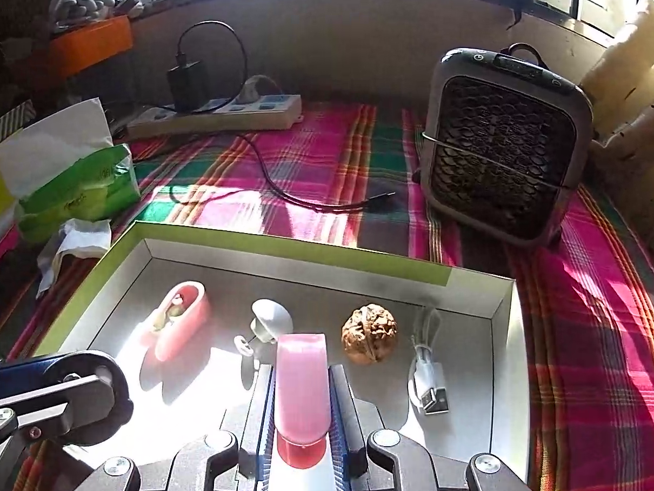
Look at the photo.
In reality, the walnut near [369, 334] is 2.7 cm wide.
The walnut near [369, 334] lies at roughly 15.0 cm from the camera.
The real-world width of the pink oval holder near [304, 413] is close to 1.7 cm.
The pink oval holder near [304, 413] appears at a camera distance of 9.8 cm.
